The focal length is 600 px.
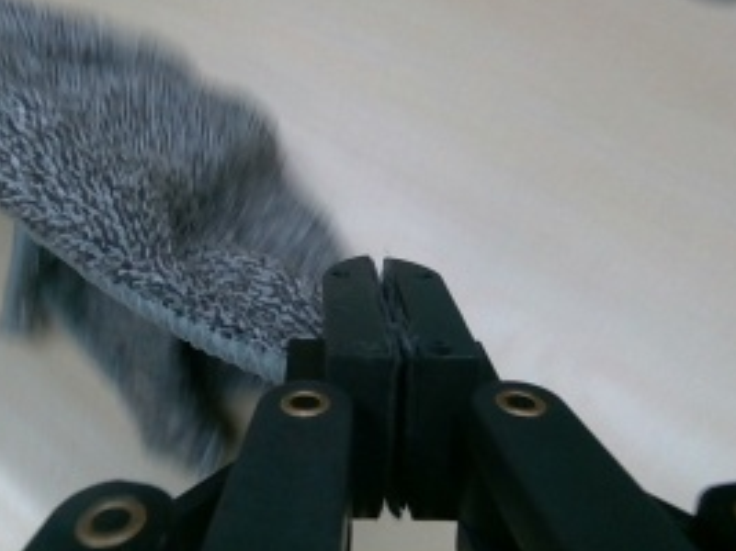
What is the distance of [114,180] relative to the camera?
0.177 metres

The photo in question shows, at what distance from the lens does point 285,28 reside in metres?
0.322

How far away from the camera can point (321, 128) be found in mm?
288

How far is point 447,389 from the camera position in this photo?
8.2 centimetres

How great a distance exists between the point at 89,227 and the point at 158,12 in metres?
0.212

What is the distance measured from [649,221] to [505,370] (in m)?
0.100

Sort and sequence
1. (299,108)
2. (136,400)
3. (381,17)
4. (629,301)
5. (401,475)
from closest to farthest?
(401,475) → (136,400) → (629,301) → (299,108) → (381,17)

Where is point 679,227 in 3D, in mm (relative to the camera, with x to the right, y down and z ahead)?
(135, -21, 271)

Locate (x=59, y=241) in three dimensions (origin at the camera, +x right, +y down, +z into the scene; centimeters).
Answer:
(-8.6, -1.0, 16.1)

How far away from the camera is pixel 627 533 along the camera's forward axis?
0.056m

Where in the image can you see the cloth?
(86,144)

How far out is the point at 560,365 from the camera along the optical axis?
235 millimetres

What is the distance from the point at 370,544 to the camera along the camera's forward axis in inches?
7.85

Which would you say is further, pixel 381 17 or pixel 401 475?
pixel 381 17

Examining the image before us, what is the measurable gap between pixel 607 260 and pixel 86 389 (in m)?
0.216

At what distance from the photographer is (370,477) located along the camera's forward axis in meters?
0.084

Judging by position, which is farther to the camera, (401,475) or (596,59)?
(596,59)

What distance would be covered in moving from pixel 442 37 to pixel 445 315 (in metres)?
0.270
